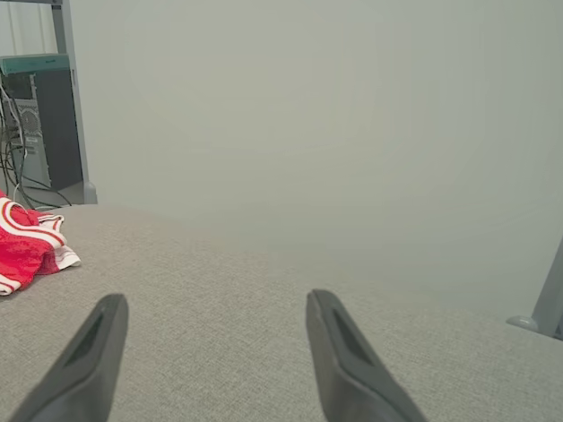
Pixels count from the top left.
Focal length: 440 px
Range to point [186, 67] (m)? 0.808 metres
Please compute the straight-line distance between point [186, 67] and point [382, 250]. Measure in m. 0.471 metres
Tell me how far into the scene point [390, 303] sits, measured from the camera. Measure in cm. 40.0 centimetres
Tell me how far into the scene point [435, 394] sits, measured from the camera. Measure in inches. 11.0 inches
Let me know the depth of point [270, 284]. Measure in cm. 39.8 centimetres
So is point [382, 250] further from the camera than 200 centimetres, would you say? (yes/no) No
